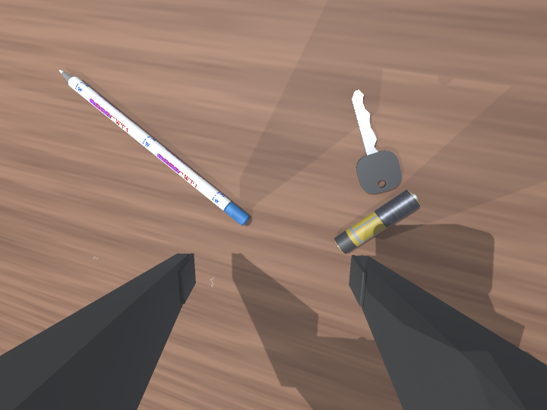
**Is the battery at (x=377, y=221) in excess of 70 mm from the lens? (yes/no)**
yes

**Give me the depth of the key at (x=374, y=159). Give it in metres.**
approximately 0.132 m

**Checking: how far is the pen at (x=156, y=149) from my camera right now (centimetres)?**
approximately 15.3 cm

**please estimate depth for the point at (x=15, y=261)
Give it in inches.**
approximately 8.3 in

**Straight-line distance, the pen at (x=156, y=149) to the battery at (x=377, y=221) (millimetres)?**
approximately 129 mm

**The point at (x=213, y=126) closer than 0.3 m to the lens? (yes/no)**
yes

